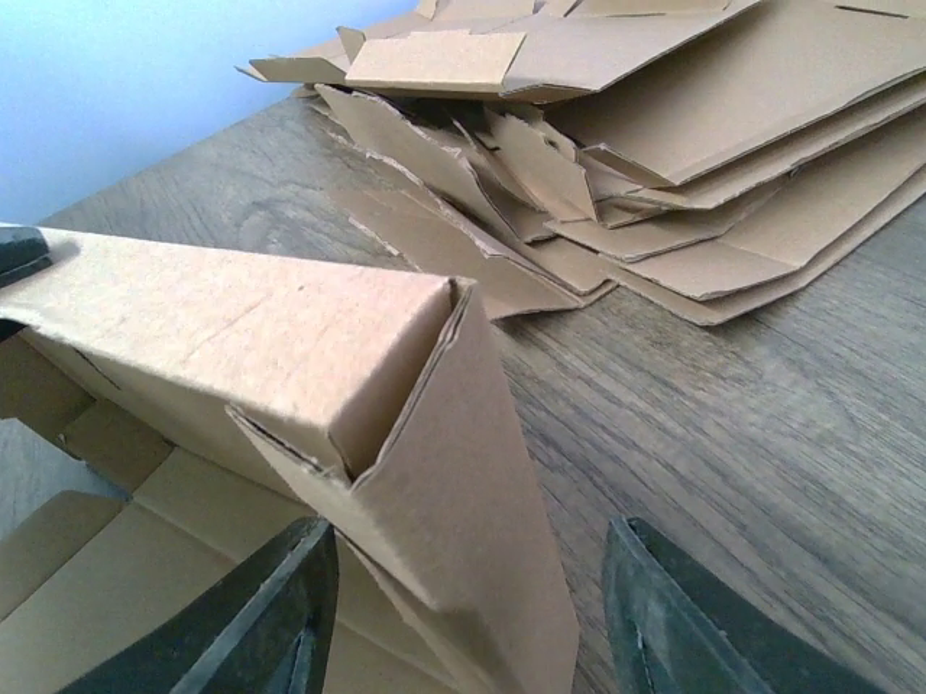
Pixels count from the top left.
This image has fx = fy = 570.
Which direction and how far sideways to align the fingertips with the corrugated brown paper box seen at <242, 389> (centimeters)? left 2.8
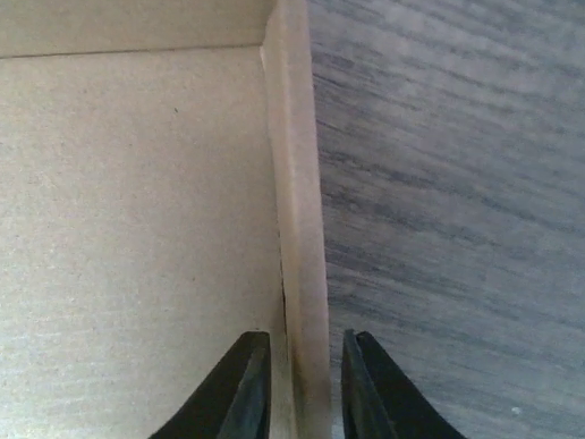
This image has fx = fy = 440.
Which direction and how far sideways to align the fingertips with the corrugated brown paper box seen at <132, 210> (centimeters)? left 4.0
